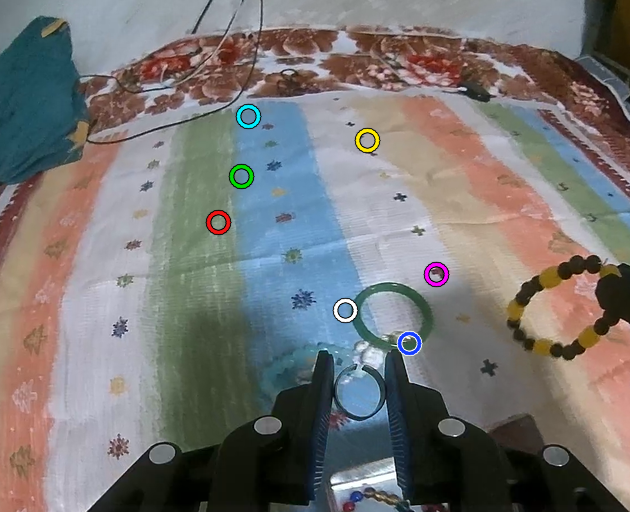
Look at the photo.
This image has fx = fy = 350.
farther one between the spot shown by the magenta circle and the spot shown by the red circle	the spot shown by the red circle
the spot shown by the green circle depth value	46 centimeters
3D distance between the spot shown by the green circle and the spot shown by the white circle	25 centimeters
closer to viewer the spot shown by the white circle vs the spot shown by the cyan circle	the spot shown by the white circle
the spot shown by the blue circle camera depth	29 centimeters
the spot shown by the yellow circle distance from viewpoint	52 centimeters
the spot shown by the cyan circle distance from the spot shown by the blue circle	49 centimeters
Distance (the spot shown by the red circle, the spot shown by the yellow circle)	27 centimeters
